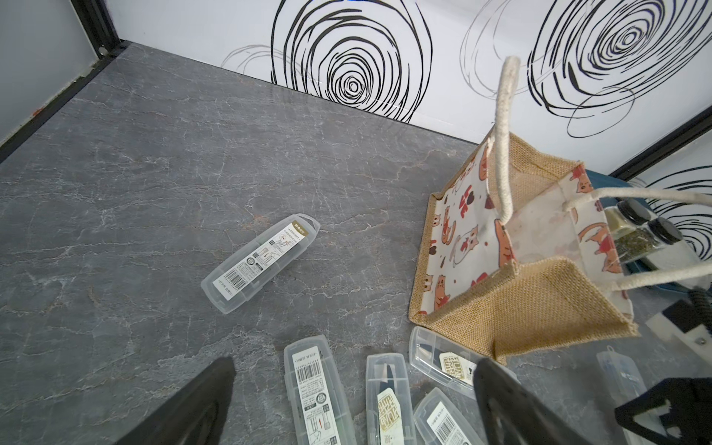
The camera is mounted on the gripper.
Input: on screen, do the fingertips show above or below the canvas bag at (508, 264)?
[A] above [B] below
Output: [B] below
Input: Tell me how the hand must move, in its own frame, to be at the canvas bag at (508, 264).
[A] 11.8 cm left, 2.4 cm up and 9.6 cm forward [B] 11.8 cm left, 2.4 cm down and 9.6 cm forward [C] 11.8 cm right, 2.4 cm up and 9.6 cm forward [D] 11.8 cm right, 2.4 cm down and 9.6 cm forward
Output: [D] 11.8 cm right, 2.4 cm down and 9.6 cm forward
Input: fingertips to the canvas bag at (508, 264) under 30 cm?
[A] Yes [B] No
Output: [A] Yes
